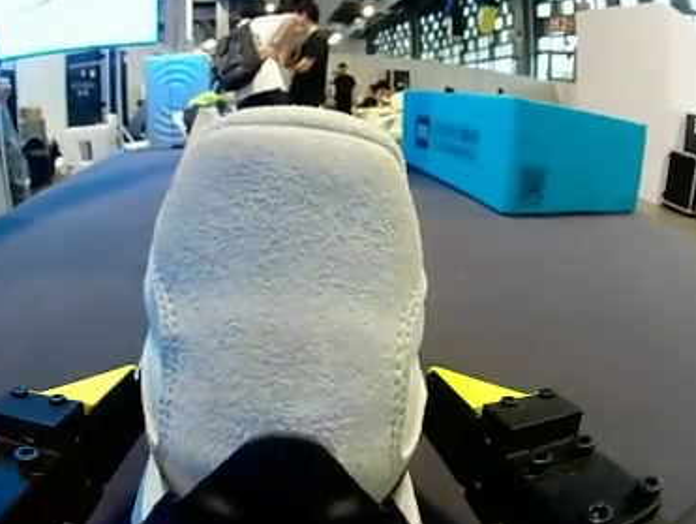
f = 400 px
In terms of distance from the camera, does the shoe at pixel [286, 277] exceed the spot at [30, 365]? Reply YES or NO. NO
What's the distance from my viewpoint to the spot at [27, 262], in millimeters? About 261 mm.
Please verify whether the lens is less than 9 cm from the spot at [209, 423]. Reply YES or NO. YES
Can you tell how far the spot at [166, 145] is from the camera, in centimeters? Looks like 290.7 cm.
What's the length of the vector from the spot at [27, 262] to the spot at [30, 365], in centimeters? Best guess: 16.4 cm.
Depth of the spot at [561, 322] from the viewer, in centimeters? Looks like 23.9 cm.
